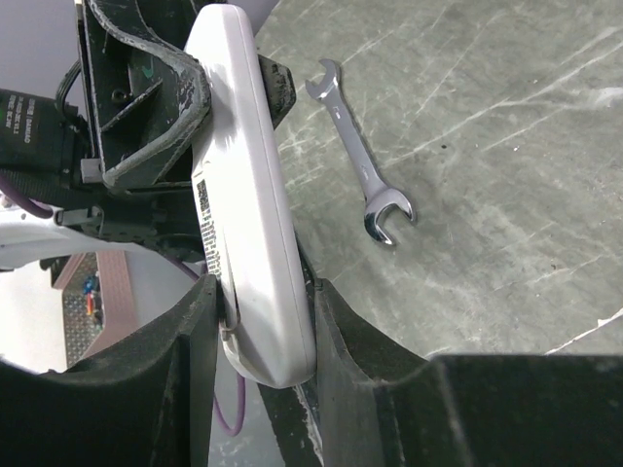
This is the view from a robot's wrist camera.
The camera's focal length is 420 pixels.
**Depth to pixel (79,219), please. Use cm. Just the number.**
32.1

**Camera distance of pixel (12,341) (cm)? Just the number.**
218.6

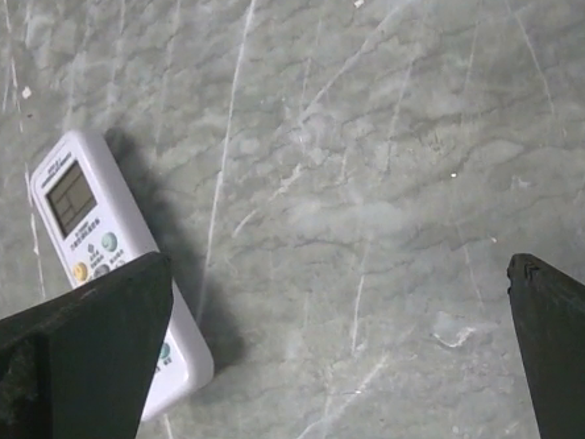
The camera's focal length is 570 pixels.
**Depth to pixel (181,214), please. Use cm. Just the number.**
26.9

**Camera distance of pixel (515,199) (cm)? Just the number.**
18.4

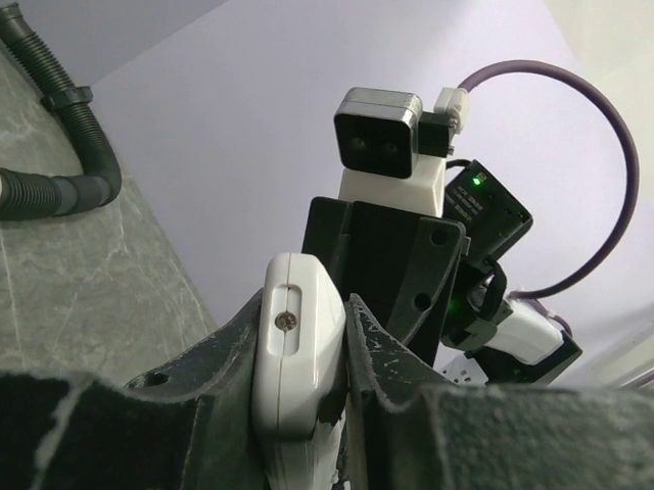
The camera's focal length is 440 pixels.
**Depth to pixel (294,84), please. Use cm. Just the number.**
86.3

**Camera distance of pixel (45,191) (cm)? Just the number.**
44.0

